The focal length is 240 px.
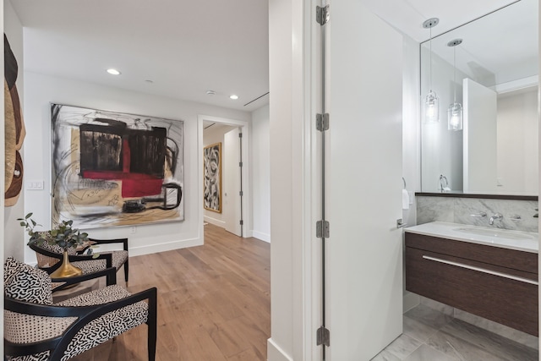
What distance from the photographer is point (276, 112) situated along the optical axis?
4.99 ft

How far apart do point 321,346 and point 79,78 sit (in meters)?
4.24

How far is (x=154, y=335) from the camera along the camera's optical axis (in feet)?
4.86

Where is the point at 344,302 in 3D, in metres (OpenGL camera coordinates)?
(0.45, -0.73, -1.44)

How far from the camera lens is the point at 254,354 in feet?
5.50

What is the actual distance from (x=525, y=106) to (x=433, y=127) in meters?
0.63

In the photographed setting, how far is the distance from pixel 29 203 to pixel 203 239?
8.09ft

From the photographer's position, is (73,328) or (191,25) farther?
(191,25)

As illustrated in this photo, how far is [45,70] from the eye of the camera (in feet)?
10.1

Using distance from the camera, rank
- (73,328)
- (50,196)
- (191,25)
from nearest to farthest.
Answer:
(73,328) < (191,25) < (50,196)

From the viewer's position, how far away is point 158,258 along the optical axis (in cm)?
374

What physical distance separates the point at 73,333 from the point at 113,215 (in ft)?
9.10

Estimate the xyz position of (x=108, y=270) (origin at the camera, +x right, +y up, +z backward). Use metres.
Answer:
(-1.26, -0.70, -1.85)

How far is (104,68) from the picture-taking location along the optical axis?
304 centimetres

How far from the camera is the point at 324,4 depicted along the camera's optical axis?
1.37m

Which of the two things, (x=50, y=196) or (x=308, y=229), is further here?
(x=50, y=196)

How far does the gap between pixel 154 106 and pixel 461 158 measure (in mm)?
4242

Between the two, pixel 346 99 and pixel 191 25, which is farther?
pixel 191 25

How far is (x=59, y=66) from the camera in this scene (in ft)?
9.69

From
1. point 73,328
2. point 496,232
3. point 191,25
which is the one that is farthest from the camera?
point 191,25

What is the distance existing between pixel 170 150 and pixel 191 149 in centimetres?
38

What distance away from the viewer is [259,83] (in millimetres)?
3574

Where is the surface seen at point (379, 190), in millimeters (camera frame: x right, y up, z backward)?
(761, -71, -1673)
